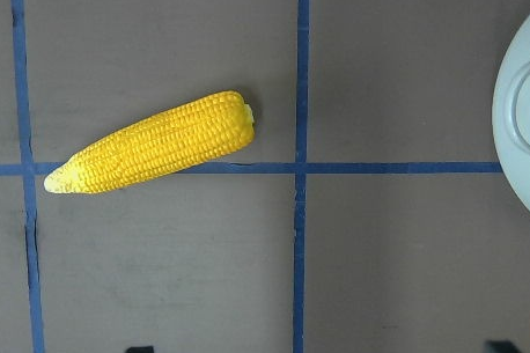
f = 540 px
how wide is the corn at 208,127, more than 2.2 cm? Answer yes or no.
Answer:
Yes.
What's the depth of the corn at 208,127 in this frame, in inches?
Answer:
16.6
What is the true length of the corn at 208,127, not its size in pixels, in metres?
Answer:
0.186
